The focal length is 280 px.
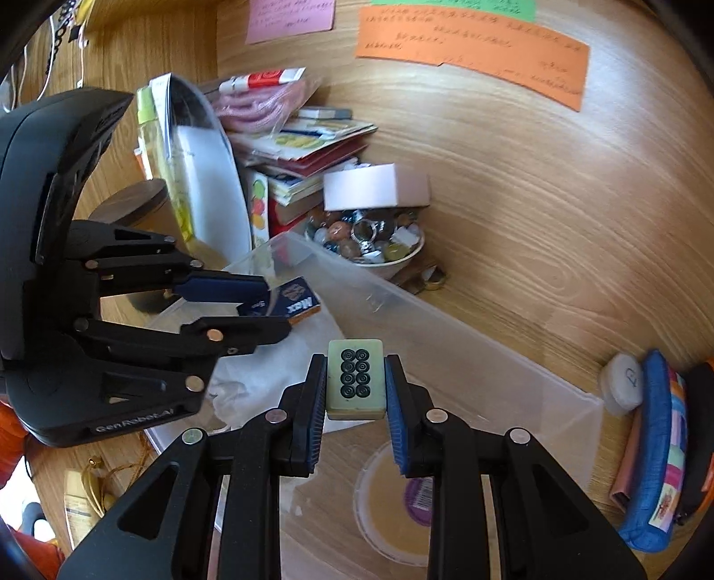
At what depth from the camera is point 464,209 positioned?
0.236 metres

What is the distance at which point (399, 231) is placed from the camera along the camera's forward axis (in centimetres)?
23.7

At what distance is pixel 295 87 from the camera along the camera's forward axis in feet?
0.628

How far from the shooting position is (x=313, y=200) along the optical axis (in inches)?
9.86

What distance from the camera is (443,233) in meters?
0.264

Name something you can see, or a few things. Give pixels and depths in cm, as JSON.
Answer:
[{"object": "mahjong tile", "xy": [356, 379], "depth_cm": 11.2}]

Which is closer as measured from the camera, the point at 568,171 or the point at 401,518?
the point at 401,518

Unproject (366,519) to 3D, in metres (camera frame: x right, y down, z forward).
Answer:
(0.006, 0.093, 0.087)

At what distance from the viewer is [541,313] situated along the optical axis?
238 mm

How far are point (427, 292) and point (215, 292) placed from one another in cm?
20.2

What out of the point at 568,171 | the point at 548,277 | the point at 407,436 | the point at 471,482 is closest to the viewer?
the point at 471,482

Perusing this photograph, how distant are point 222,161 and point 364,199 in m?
0.129

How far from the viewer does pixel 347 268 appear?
0.183 meters

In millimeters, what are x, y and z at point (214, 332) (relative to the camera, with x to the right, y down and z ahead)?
(-62, 16, 112)

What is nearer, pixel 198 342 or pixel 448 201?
pixel 198 342

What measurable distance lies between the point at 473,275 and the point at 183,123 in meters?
0.350

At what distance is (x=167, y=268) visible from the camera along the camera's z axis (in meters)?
0.124

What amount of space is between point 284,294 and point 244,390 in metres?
0.063
